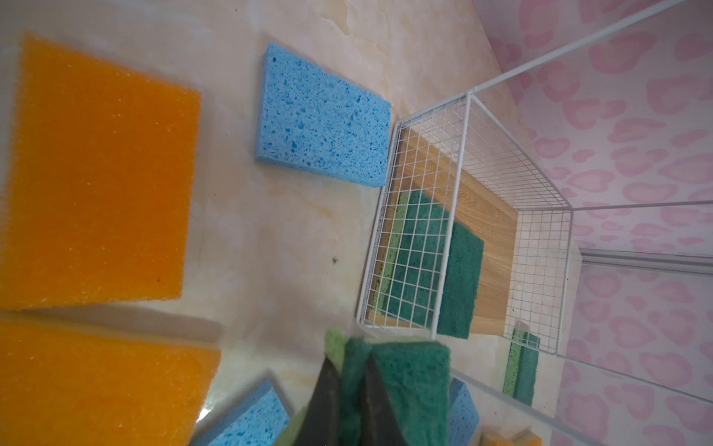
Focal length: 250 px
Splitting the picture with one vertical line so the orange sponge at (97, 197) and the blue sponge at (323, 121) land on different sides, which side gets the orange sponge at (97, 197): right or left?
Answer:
left
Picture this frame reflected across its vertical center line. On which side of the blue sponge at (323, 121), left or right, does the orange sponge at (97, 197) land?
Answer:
right
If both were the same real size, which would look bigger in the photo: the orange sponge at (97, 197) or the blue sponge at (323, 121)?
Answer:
the orange sponge
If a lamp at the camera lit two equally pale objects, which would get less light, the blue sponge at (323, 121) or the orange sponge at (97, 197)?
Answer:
the blue sponge
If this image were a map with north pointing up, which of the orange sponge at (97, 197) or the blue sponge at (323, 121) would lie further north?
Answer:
the blue sponge
